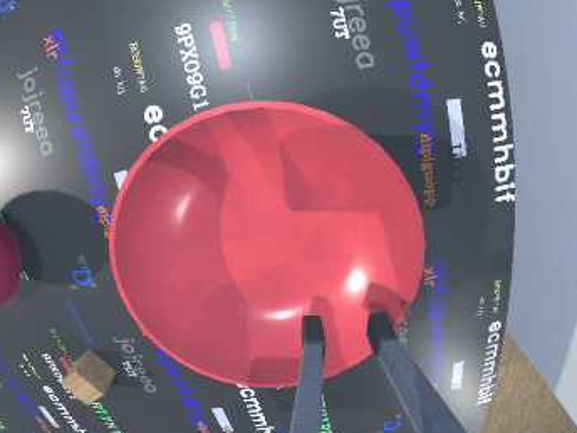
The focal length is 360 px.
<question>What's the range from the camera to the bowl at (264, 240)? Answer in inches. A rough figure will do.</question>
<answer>8</answer>
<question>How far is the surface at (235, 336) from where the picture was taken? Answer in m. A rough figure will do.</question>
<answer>0.21</answer>
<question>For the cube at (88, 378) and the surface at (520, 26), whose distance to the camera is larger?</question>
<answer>surface at (520, 26)</answer>
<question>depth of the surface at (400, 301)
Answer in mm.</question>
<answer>180</answer>
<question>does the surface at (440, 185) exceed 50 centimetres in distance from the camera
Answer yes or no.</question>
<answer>No</answer>
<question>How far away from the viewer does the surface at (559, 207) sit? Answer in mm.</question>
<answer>563</answer>
